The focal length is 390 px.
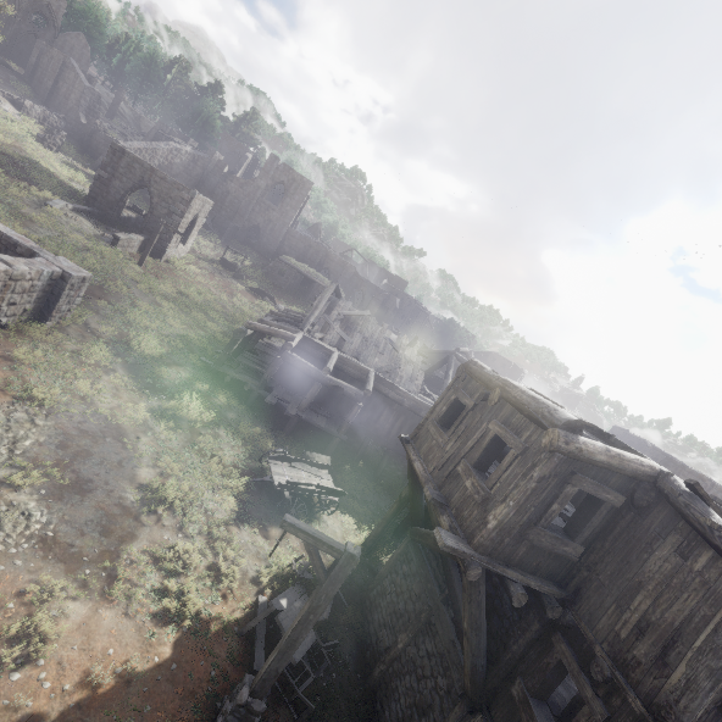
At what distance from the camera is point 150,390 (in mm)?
15425

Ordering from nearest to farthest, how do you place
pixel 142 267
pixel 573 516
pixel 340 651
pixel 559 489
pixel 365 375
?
pixel 559 489 < pixel 573 516 < pixel 340 651 < pixel 365 375 < pixel 142 267

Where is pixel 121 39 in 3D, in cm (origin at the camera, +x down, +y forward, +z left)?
(-6465, 7871, 4811)

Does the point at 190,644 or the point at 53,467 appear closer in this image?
the point at 190,644

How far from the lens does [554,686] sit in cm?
726

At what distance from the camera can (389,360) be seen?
2335cm

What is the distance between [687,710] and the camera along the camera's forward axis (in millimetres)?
5435

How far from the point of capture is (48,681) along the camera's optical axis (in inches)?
272

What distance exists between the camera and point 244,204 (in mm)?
47503

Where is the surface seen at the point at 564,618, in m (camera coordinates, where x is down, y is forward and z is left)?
(4.79, 7.23, -3.78)

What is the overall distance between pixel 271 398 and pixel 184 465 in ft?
19.6

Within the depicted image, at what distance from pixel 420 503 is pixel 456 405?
3.49 m

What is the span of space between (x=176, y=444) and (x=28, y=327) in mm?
6607

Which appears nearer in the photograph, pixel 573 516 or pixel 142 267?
pixel 573 516

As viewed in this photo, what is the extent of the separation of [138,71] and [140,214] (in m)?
62.0

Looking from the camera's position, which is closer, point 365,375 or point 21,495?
point 21,495

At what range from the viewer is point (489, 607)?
879 centimetres

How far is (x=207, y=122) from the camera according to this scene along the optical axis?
54.1 m

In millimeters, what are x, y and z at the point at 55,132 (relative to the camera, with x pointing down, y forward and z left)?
(-19797, 34043, 26404)

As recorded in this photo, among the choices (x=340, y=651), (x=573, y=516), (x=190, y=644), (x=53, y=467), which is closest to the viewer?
(x=573, y=516)

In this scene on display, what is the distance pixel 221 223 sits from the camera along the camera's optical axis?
4785 centimetres

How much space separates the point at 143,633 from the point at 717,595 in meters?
10.5

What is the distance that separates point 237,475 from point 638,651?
40.2ft
